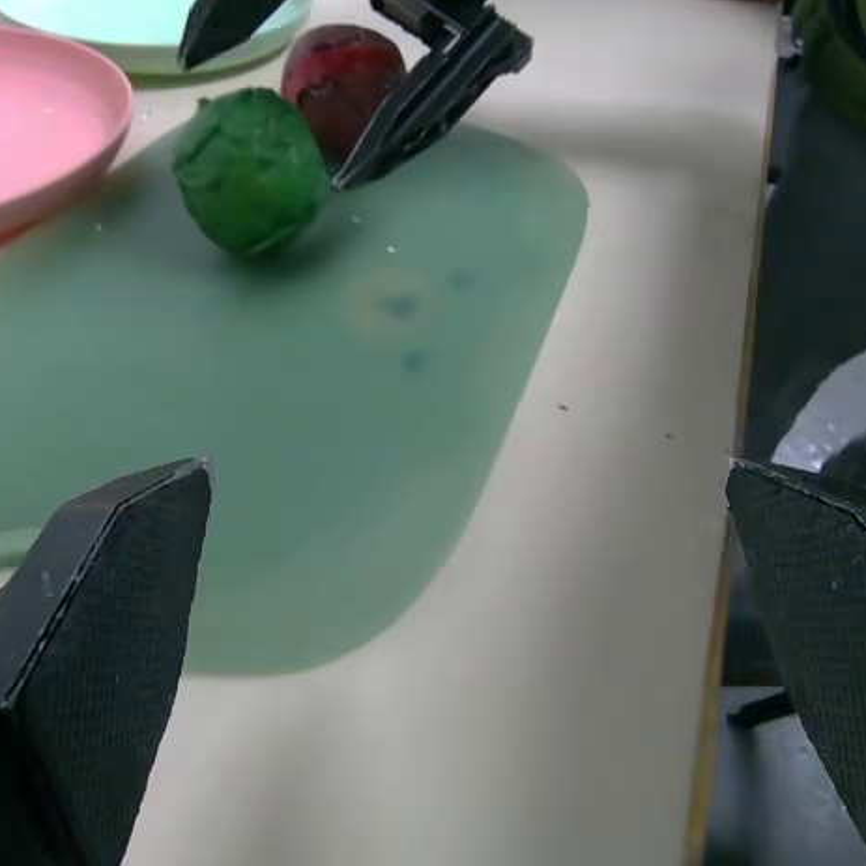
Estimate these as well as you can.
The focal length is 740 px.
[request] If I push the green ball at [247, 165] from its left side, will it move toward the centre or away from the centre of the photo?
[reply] Toward the centre.
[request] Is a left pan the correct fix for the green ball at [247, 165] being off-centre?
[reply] Yes.
